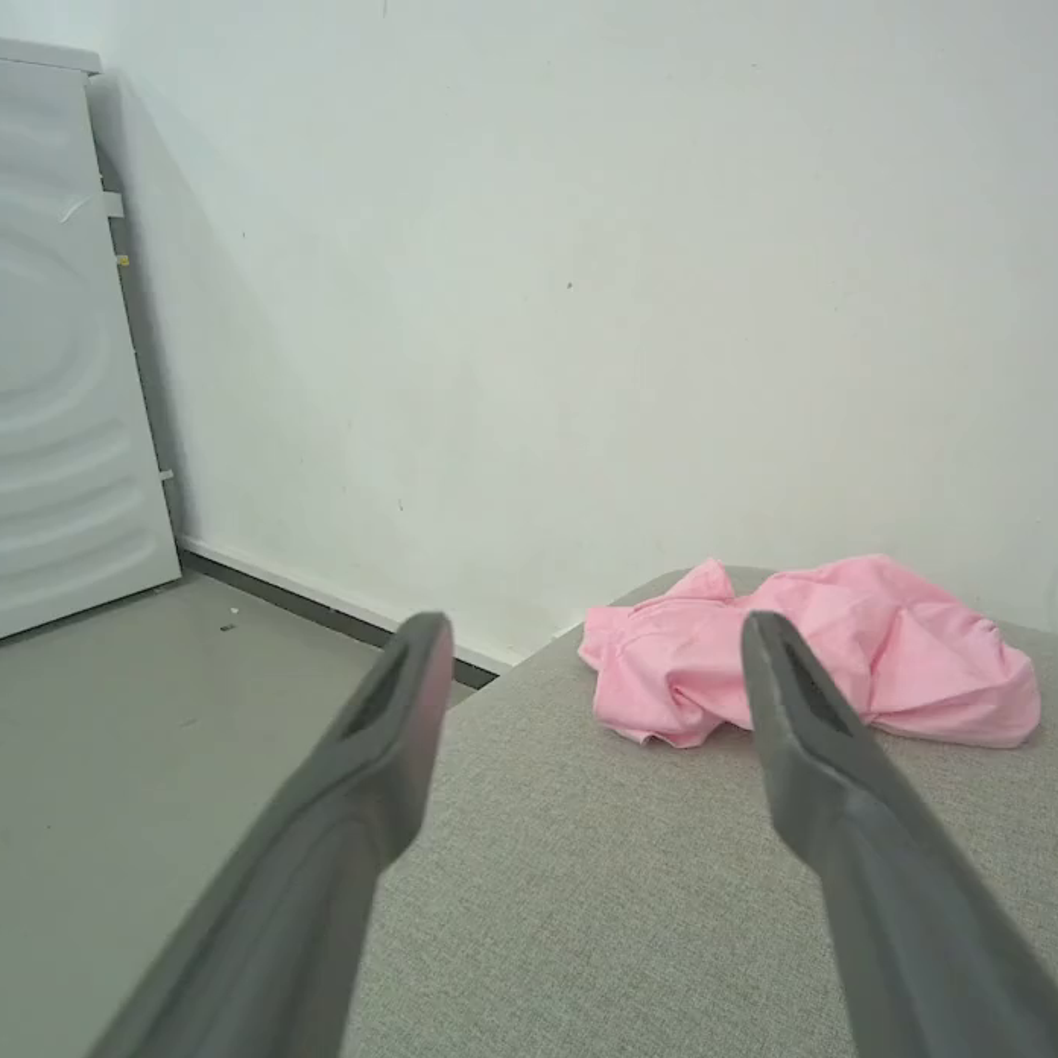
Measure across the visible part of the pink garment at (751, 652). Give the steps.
True span ≈ 24.4 cm
Opposite edges: (581, 652), (1019, 652)
Span in pixels = 1019 - 581 = 438 px
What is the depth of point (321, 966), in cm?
6.3
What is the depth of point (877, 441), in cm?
69.6
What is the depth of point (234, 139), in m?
1.05
